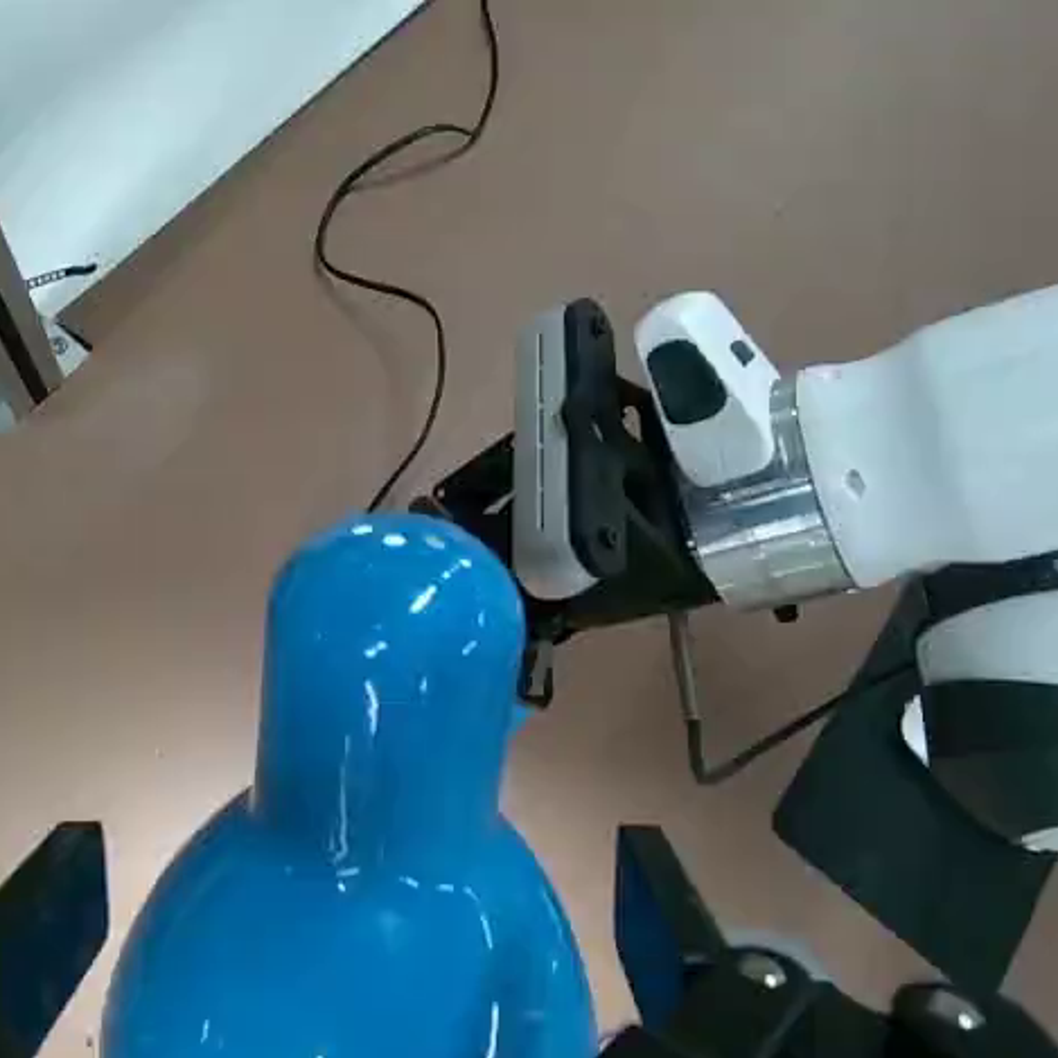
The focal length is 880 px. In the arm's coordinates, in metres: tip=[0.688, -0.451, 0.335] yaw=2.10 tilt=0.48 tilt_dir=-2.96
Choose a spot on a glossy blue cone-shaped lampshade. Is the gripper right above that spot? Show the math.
Glossy blue cone-shaped lampshade: pixel (364, 905)
Going straight down, the gripper lands at: (358, 838)
Offset right in the image ≈ 0.002 m
Offset up in the image ≈ -0.013 m
Image right, in the arm's axes = (cos(yaw), sin(yaw)) = (cos(2.10), sin(2.10)) = (-0.505, 0.863)
Image up, in the arm's axes = (-sin(yaw), cos(yaw)) = (-0.863, -0.505)
Move = offset right × image right + offset up × image up = 0.002 × (-0.505, 0.863) + (-0.013) × (-0.863, -0.505) = (0.010, 0.008) m
Goal = tip + move = (0.688, -0.451) + (0.010, 0.008) = (0.698, -0.443) m
Length of the move = √(0.010² + 0.008²) = 0.013 m
Lined up (within 0.02 m)? 0.013 < 0.02, so yes
